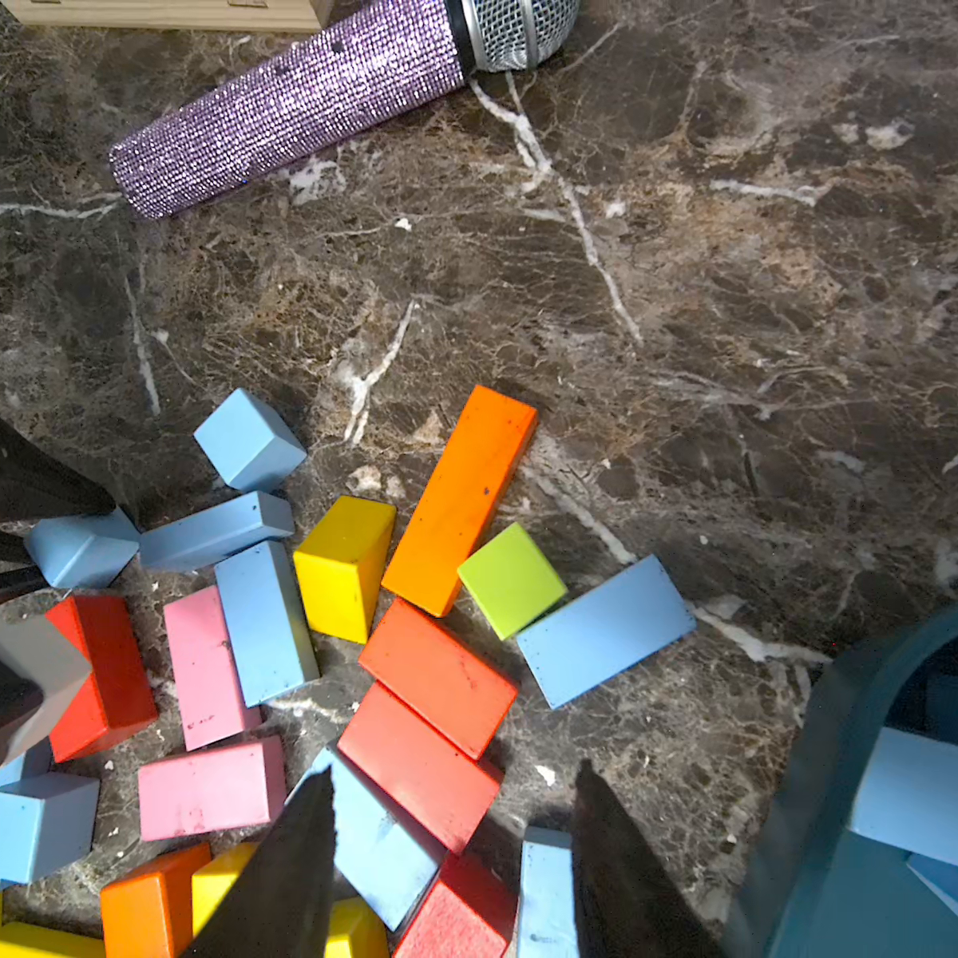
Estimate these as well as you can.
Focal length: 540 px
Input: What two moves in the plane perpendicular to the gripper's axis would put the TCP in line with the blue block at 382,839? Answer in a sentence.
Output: Move the gripper 2.6 cm to the left and 11.1 cm down.
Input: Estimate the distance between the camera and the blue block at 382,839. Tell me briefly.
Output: Looks like 20.2 cm.
